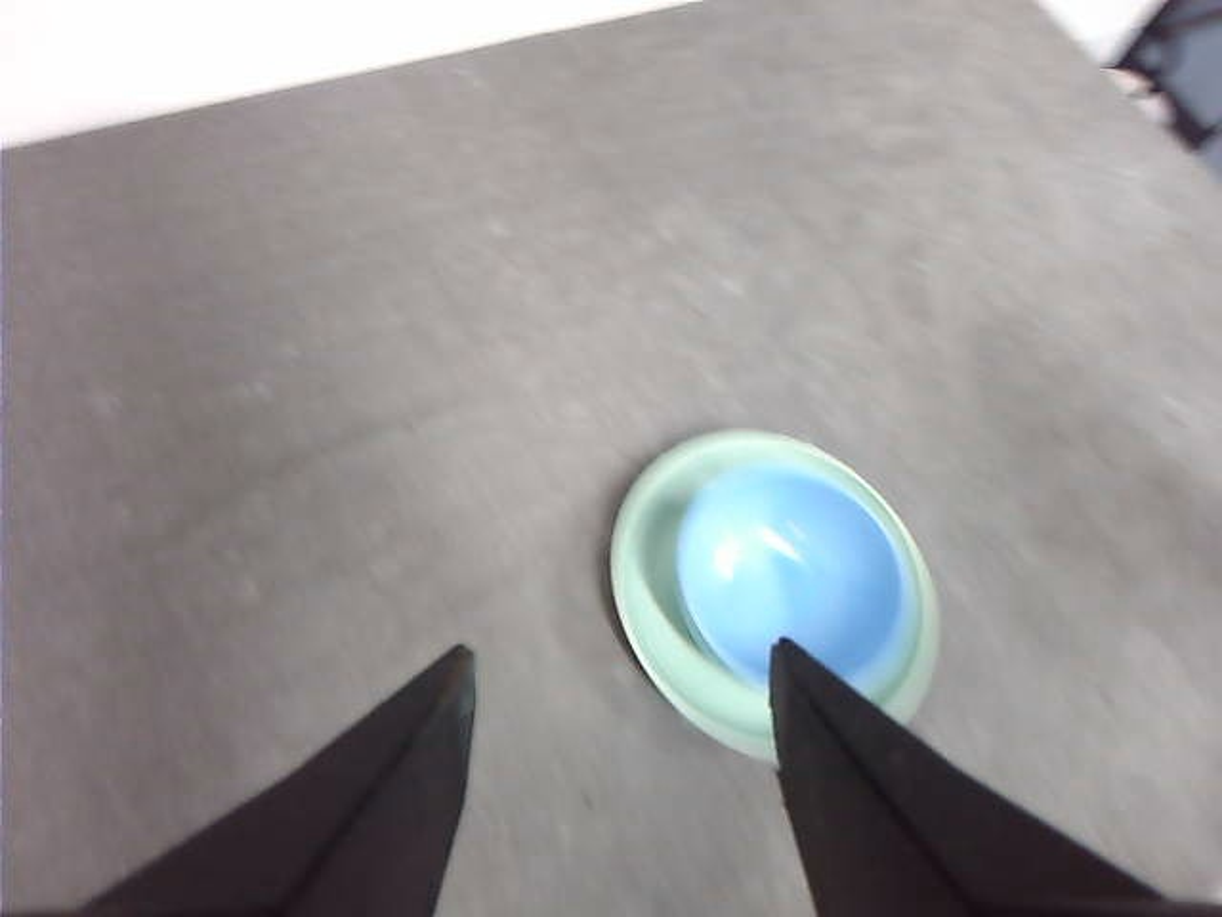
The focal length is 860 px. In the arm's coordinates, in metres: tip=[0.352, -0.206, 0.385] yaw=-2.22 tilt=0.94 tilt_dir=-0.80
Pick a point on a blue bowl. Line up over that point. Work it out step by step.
Blue bowl: pixel (787, 575)
Going straight down, the gripper lands at: (483, 911)
Error right in the image ≈ 0.171 m
Error up in the image ≈ 0.187 m
Image right, in the arm's axes = (cos(yaw), sin(yaw)) = (cos(-2.22), sin(-2.22)) = (-0.605, -0.797)
Image up, in the arm's axes = (-sin(yaw), cos(yaw)) = (0.797, -0.605)
Move = error right × image right + error up × image up = 0.171 × (-0.605, -0.797) + 0.187 × (0.797, -0.605) = (0.046, -0.249) m
Target = tip + move = (0.352, -0.206) + (0.046, -0.249) = (0.398, -0.455) m
Distance to move = √(0.046² + (-0.249)²) = 0.253 m
Lined up to begin with (within 0.02 m)? 0.253 ≥ 0.02, so no
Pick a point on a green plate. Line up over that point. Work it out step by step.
Green plate: pixel (659, 612)
Going straight down, the gripper lands at: (483, 911)
Error right in the image ≈ 0.088 m
Error up in the image ≈ 0.154 m
Image right, in the arm's axes = (cos(yaw), sin(yaw)) = (cos(-2.22), sin(-2.22)) = (-0.605, -0.797)
Image up, in the arm's axes = (-sin(yaw), cos(yaw)) = (0.797, -0.605)
Move = error right × image right + error up × image up = 0.088 × (-0.605, -0.797) + 0.154 × (0.797, -0.605) = (0.069, -0.163) m
Target = tip + move = (0.352, -0.206) + (0.069, -0.163) = (0.421, -0.369) m
Distance to move = √(0.069² + (-0.163)²) = 0.177 m
Lined up to begin with (within 0.02 m)? 0.177 ≥ 0.02, so no
